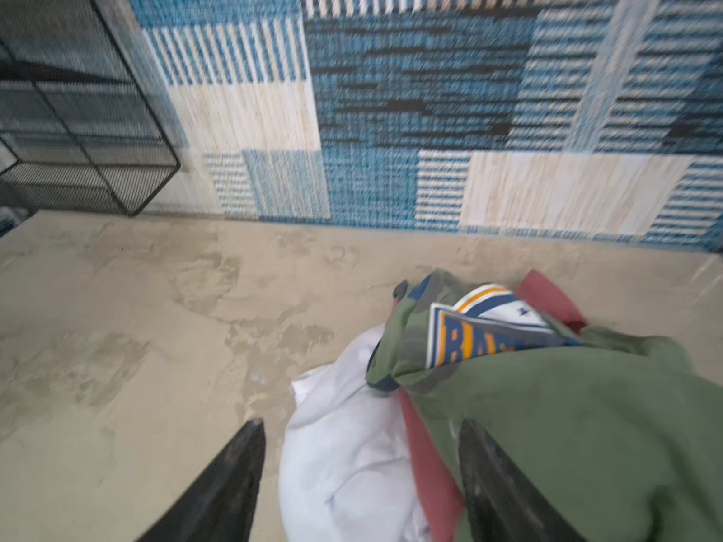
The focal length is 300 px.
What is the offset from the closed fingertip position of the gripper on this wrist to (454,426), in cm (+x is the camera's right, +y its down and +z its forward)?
(5.7, 3.9, 9.0)

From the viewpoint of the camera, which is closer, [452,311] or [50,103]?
[452,311]

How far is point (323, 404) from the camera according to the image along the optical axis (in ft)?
0.828

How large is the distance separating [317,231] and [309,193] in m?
0.062

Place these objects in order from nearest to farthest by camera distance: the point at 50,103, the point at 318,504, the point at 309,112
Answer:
1. the point at 318,504
2. the point at 309,112
3. the point at 50,103

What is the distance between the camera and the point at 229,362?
0.340m

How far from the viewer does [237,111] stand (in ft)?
1.414

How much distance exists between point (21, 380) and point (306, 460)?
0.357 meters

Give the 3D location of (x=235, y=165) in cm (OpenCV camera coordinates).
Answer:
(-20.2, -15.8, 48.8)

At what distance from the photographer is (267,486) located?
26.0cm

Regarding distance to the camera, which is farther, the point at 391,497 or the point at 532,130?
the point at 532,130

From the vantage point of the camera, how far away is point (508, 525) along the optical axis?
0.067 m

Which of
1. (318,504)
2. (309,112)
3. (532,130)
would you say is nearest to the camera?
(318,504)

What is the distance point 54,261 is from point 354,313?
1.606 ft

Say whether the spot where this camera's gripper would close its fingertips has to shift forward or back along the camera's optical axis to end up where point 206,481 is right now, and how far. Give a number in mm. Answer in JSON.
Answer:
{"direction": "back", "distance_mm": 26}

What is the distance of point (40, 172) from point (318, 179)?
48.5 cm

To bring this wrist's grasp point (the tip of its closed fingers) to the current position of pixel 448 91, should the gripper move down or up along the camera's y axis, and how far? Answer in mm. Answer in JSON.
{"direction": "up", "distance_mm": 253}

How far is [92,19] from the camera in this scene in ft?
1.239

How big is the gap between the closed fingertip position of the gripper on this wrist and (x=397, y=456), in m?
0.160

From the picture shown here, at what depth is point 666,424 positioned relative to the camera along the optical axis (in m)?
0.154

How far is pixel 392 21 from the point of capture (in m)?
0.332

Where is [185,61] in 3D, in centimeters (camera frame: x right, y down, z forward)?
(-23.2, -25.9, 39.7)

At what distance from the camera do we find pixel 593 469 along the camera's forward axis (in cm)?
15.3

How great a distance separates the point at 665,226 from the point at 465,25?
14.80 inches

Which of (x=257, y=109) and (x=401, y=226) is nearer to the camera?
(x=257, y=109)

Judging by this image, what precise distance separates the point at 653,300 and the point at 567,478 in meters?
0.318

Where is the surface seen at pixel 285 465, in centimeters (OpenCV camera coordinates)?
(-5.7, 13.8, 23.3)
